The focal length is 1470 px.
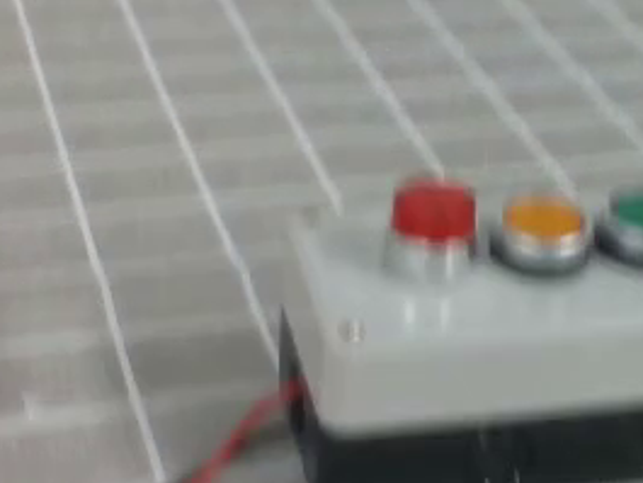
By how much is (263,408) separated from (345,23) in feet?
0.97

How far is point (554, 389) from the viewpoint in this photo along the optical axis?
0.40 meters

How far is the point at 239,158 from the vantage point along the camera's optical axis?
58.4cm

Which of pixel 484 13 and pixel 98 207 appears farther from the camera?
pixel 484 13

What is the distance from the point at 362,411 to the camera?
15.52 inches

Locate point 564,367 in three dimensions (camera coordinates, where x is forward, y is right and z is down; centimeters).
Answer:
(39.9, 6.6, 3.5)

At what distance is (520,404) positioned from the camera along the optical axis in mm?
404

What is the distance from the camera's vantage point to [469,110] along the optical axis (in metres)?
0.63

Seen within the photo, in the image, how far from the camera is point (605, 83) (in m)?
0.66

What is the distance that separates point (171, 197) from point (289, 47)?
13.8 cm

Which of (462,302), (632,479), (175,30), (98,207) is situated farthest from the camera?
(175,30)

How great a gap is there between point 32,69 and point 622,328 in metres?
0.33

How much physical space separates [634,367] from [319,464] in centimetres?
9.3

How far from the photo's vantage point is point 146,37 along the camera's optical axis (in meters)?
0.67

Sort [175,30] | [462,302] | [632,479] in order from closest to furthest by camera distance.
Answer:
[462,302]
[632,479]
[175,30]

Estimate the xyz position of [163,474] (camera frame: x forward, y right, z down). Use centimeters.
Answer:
(43.2, -4.6, 6.8)

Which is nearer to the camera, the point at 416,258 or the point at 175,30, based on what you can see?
the point at 416,258

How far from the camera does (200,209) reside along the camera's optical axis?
1.813 feet

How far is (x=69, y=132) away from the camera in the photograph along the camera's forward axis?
596 millimetres

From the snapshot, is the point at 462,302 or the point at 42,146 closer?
the point at 462,302

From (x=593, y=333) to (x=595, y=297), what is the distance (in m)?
0.01

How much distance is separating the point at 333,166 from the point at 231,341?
121mm

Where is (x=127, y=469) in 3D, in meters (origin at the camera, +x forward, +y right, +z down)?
(0.434, -0.057, 0.067)
